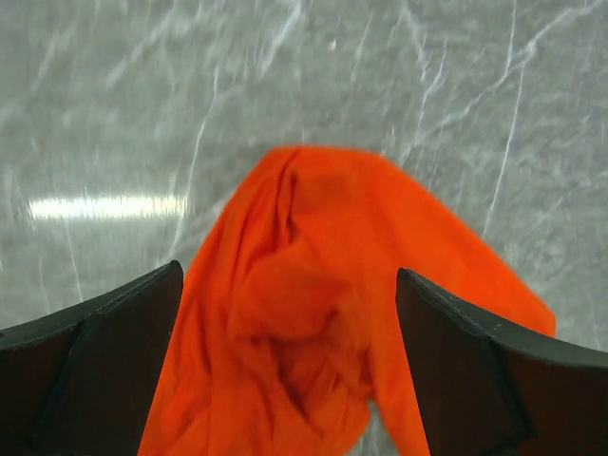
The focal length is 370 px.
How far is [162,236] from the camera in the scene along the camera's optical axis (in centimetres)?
29.4

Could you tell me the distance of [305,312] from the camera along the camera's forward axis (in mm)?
278

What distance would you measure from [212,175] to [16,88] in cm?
15.4

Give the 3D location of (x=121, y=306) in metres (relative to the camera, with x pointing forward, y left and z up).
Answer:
(0.100, 0.049, -0.021)

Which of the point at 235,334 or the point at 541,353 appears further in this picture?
the point at 235,334

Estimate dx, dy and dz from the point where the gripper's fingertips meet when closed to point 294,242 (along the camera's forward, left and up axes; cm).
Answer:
(14.1, 0.1, 0.8)

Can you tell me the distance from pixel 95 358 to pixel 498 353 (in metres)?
0.09

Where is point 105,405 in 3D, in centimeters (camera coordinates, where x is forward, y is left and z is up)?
(9.4, 5.0, -4.4)

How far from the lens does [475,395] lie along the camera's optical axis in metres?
0.08

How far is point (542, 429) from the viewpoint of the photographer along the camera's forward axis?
61mm

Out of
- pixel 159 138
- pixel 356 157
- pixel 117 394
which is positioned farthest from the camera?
pixel 356 157

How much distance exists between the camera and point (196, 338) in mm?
281

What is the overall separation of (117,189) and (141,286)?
0.656ft

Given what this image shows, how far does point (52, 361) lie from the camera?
0.07 meters

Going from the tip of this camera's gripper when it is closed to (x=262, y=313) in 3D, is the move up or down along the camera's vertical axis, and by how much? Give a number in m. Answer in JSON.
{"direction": "down", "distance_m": 0.043}

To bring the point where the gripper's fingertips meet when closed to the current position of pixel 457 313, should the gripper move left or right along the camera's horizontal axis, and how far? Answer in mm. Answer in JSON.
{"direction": "right", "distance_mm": 46}

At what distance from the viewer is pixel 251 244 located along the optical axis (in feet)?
0.93

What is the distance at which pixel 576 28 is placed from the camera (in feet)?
1.38

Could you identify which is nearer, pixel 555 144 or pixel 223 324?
pixel 223 324

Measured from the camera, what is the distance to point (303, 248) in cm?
29.1

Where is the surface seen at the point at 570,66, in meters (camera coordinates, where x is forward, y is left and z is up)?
(0.416, -0.303, 0.186)

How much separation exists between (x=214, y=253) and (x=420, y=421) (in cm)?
22.0

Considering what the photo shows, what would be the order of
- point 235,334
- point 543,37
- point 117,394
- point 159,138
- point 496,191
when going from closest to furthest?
point 117,394
point 235,334
point 159,138
point 496,191
point 543,37

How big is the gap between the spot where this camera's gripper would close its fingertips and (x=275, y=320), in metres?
0.14

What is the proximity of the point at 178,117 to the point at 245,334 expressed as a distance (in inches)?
7.14

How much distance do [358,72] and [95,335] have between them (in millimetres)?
327

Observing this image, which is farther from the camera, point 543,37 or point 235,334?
point 543,37
